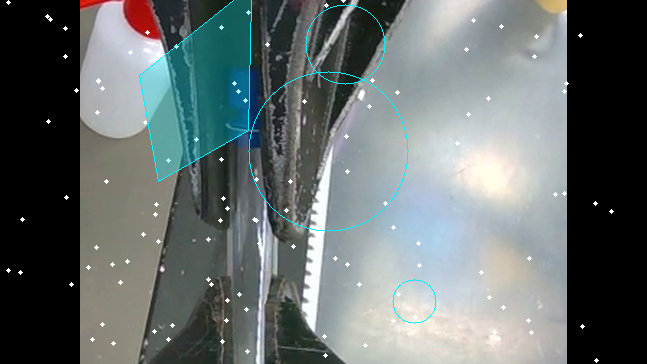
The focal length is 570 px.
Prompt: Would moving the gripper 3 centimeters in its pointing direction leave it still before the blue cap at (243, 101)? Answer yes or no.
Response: no

